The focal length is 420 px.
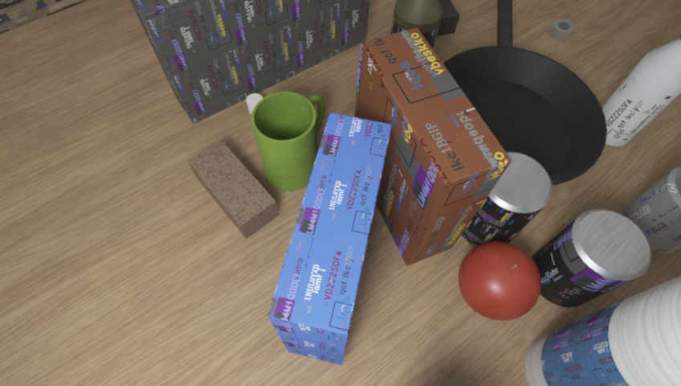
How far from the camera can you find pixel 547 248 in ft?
1.51

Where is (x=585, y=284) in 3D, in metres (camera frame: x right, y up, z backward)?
(0.242, -0.090, -0.415)

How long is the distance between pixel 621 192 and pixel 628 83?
0.461ft

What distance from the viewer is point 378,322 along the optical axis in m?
0.47

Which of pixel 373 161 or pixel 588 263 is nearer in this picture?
pixel 373 161

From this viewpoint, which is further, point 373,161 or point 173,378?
point 173,378

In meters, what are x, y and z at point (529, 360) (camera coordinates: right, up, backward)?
(0.198, -0.176, -0.440)

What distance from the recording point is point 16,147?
0.57m

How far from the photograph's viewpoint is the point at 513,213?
1.385 ft

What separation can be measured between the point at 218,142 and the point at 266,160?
0.257 feet

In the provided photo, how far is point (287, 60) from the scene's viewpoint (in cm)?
61.0

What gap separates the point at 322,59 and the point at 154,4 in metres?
0.27

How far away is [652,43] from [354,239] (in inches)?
27.04

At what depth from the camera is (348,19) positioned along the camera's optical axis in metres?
0.62

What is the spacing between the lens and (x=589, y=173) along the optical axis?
1.868 ft

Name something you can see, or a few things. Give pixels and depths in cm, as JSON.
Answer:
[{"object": "pan", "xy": [532, 103], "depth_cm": 62.2}, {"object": "box", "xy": [234, 188], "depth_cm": 50.1}, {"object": "mug", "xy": [287, 124], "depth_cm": 53.4}]

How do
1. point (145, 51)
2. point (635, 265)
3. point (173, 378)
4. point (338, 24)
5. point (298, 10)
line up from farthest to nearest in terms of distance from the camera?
point (145, 51) → point (338, 24) → point (298, 10) → point (173, 378) → point (635, 265)

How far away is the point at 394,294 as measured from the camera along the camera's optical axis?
0.48 meters
